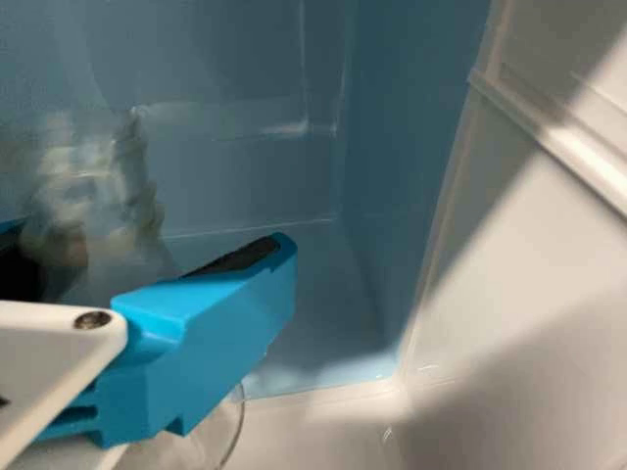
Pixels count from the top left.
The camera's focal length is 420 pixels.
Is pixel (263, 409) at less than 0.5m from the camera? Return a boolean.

true

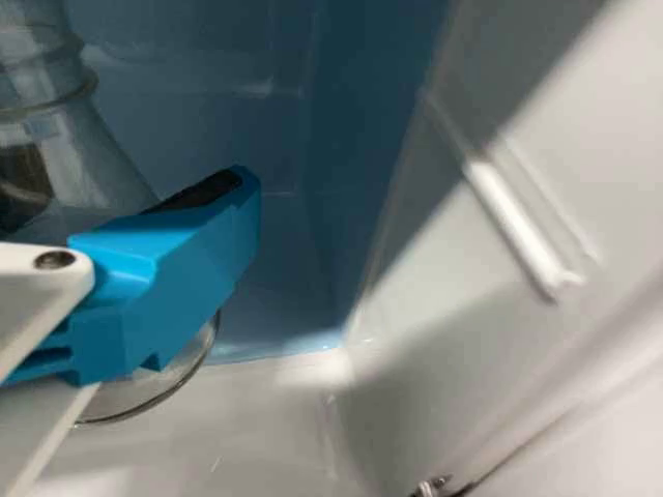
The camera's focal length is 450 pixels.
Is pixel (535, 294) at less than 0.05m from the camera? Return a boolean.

false

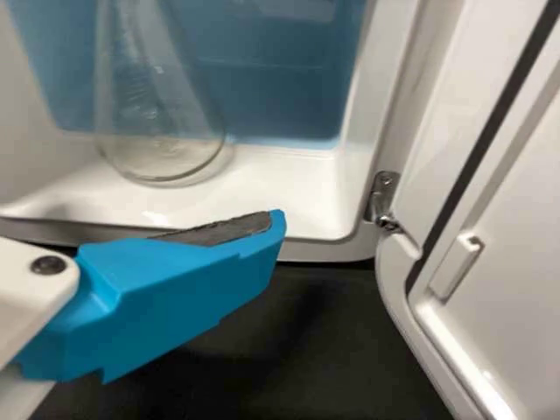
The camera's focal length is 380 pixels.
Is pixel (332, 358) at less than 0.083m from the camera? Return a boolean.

false

